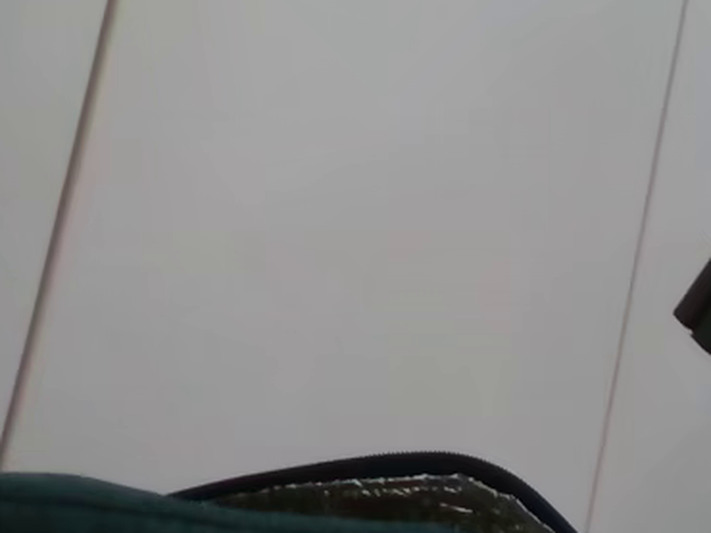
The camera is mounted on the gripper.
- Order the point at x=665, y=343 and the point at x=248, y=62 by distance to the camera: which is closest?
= point at x=248, y=62
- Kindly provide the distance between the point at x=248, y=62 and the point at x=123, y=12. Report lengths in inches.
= 2.3
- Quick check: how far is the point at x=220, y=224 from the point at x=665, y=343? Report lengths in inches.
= 13.3
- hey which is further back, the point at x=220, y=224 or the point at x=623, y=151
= point at x=623, y=151
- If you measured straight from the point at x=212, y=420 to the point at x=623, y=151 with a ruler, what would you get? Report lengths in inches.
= 12.2
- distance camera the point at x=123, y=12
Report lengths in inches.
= 17.4
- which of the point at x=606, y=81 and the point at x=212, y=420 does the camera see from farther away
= point at x=606, y=81
